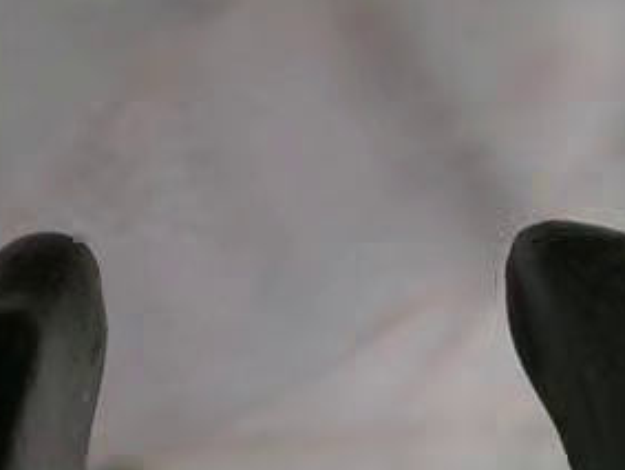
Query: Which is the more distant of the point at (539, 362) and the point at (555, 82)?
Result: The point at (555, 82)
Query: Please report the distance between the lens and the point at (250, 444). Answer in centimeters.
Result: 67.2 cm
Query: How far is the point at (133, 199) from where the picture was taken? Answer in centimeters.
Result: 72.4 cm
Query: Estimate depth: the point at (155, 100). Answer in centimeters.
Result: 75.5 cm
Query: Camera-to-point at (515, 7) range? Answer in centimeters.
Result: 83.3 cm
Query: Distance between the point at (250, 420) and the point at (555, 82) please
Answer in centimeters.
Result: 41.4 cm
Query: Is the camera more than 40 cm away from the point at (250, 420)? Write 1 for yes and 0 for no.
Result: 1
